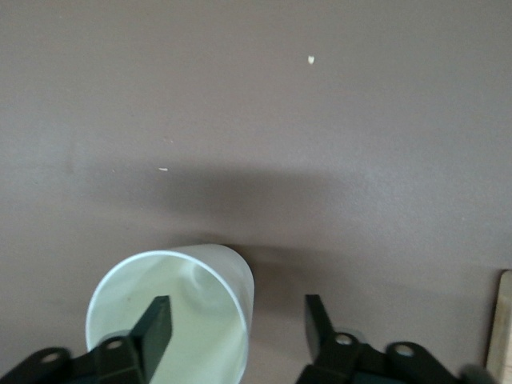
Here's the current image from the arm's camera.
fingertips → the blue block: Not in the image.
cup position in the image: [188, 308]
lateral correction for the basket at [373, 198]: Not in frame.
